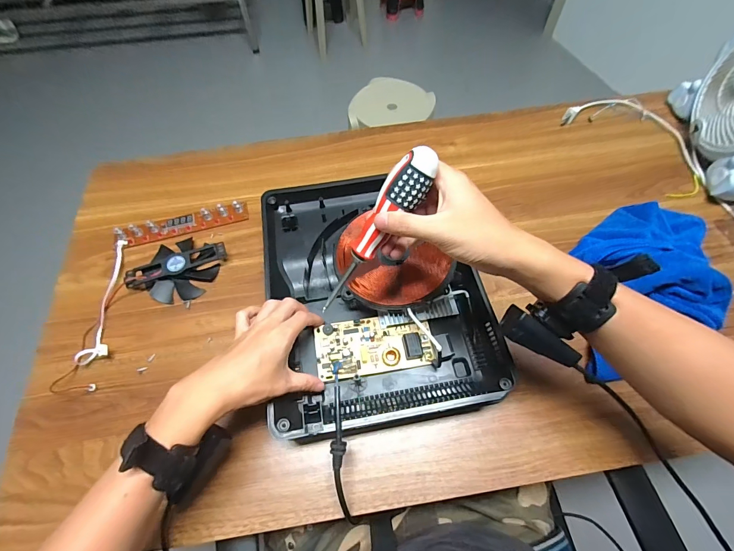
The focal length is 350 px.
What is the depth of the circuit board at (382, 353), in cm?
43.4
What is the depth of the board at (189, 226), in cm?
56.9
